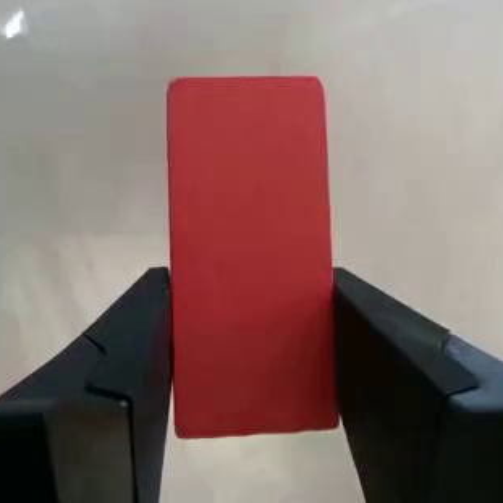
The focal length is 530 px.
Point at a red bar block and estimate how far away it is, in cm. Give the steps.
Pixel: (246, 228)
Opposite edges: (244, 76), (257, 434)
Span in pixels = sqrt((257 - 244)**2 + (434 - 76)**2) = 358 px
Physical span ~ 6.2 cm
Depth = focal length * physical span / span in pixels = 530 * 6.2 / 358 = 9.2 cm
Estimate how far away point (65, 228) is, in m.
0.156
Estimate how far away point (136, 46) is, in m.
0.148
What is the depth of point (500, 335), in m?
0.192
